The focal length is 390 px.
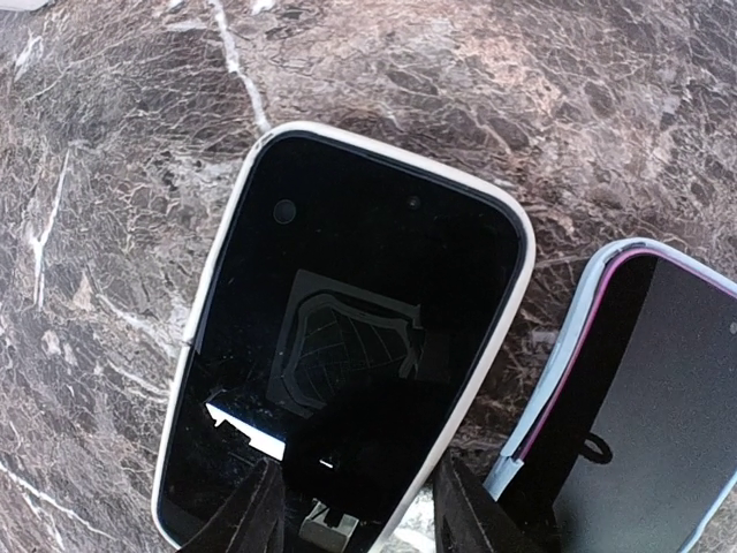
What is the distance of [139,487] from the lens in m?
0.128

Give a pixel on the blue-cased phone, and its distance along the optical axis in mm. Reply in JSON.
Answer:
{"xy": [645, 403], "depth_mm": 78}

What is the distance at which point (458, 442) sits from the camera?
0.100 metres

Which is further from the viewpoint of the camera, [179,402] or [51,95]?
[51,95]

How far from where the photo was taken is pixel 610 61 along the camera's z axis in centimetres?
8.5

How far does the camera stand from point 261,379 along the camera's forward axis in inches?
4.01

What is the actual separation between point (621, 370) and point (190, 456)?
12.4 cm

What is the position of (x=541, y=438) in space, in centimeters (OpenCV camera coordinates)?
(4.5, 3.9, 8.4)

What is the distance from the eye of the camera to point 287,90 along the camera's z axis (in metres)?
0.106

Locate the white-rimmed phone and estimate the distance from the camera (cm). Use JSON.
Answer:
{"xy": [347, 333], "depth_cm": 9.6}

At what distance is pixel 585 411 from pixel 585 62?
9.3cm

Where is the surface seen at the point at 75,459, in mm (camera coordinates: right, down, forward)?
(-132, 84, 138)

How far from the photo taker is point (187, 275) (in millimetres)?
116

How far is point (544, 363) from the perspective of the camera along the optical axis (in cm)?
9.4

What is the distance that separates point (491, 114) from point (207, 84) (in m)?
0.088

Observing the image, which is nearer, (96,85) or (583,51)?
(583,51)

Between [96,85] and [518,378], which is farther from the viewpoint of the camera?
[96,85]

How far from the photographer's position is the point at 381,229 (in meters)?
0.092

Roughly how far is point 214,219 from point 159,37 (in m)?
0.080
